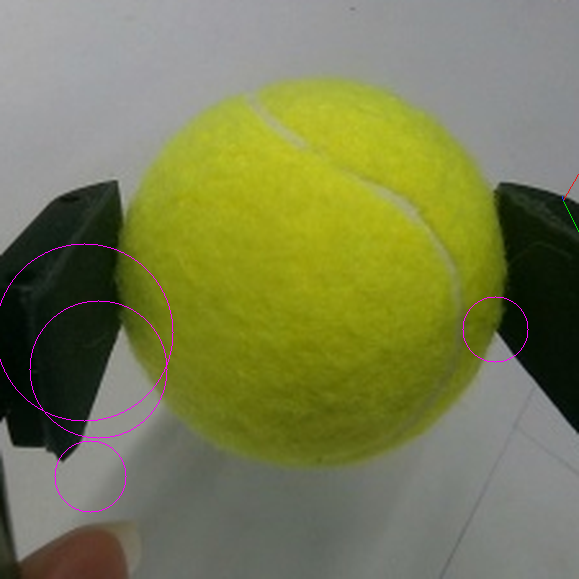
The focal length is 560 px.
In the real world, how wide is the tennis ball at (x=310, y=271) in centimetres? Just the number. 6.7
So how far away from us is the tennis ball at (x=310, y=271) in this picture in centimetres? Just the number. 8.1
